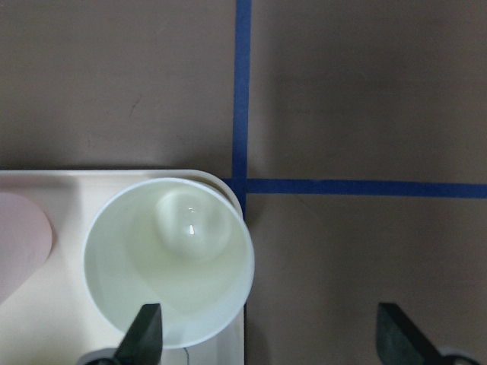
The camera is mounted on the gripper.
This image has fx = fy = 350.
Q: With 0.1m more along my pointing direction, would I still be short of the pale green cup at (169, 259)? Answer 'skip' if you can't see it.
A: Nope
